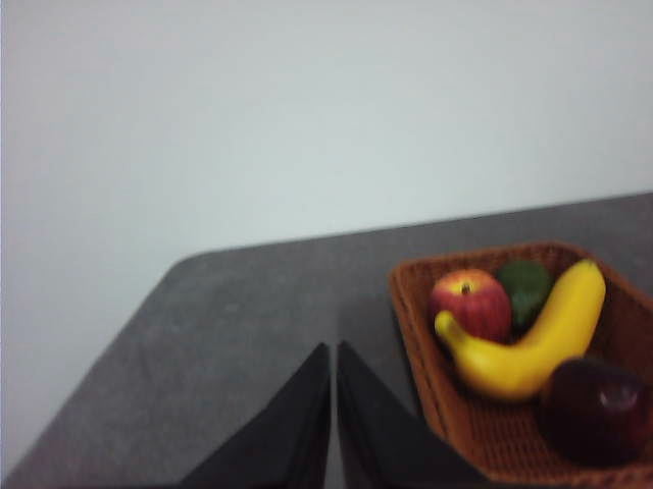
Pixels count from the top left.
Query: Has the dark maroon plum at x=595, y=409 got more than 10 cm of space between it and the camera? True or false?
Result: True
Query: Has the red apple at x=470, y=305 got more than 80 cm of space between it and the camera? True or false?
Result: False
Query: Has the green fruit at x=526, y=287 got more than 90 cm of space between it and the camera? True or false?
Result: False
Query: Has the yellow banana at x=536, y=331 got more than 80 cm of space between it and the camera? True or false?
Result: False
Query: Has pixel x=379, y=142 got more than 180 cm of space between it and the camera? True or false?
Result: False
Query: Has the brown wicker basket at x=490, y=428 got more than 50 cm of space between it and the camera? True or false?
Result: False
